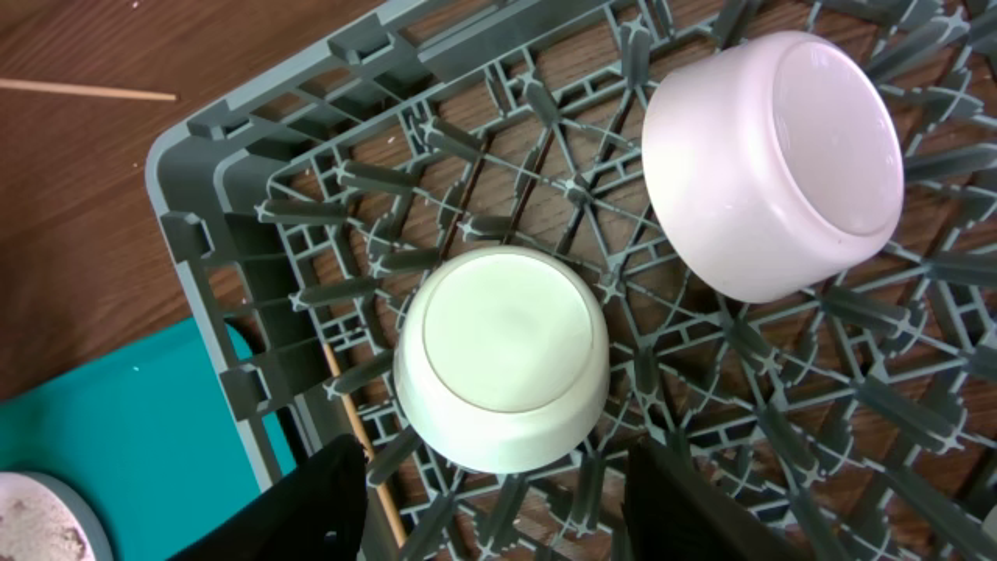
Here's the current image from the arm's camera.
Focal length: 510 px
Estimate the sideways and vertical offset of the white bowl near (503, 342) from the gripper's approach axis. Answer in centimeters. Shift 0.4 cm right and 5.4 cm down.
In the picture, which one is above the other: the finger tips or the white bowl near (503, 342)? In the picture, the white bowl near (503, 342) is above the finger tips.
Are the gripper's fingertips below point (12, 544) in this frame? No.
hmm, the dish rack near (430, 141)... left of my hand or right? Should be left.
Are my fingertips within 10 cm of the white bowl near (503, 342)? No.
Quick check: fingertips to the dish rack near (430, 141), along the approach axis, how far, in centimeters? Around 18.5 cm forward.
